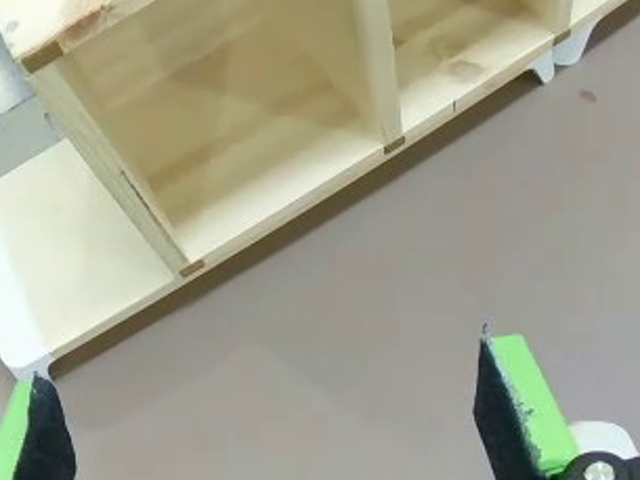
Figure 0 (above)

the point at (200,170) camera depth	62.3 centimeters
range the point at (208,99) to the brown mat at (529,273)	31.2 centimeters
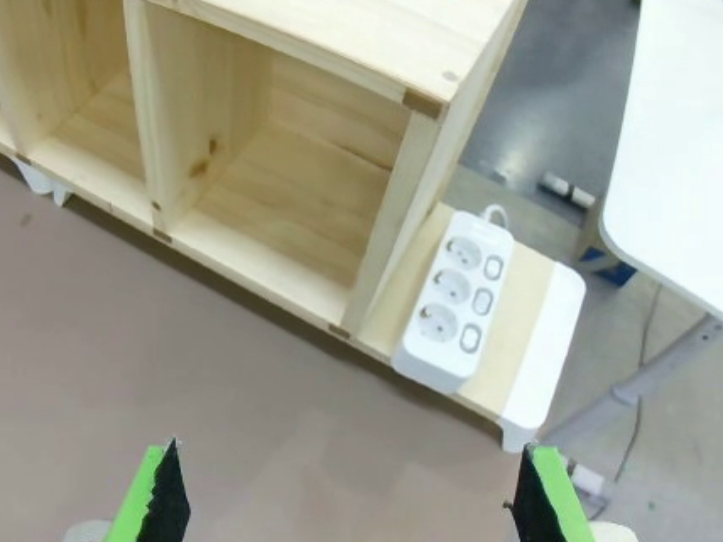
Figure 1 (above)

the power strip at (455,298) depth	54.9 centimeters
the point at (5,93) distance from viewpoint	49.5 centimeters
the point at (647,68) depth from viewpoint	106.5 centimeters
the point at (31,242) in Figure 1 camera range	59.1 centimeters
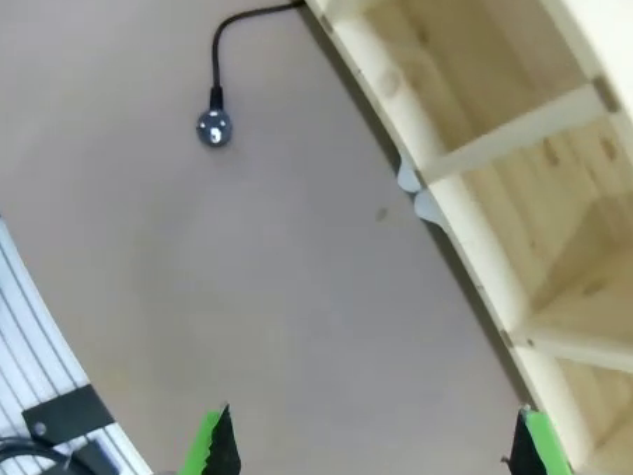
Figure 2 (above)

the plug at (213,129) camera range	48.8 centimeters
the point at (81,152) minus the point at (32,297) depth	-10.1 centimeters
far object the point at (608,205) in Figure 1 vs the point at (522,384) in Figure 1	the point at (608,205) in Figure 1
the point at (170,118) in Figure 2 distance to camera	51.4 centimeters
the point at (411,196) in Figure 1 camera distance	38.1 centimeters
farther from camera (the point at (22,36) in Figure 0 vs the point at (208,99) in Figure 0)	the point at (208,99) in Figure 0
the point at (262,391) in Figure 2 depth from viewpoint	51.0 centimeters
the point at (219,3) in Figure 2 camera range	53.3 centimeters
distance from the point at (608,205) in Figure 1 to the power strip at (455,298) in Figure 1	39.6 centimeters
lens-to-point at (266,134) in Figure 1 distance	63.1 centimeters
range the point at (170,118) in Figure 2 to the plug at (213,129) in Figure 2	6.3 centimeters
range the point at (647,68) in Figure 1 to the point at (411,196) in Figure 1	93.5 centimeters
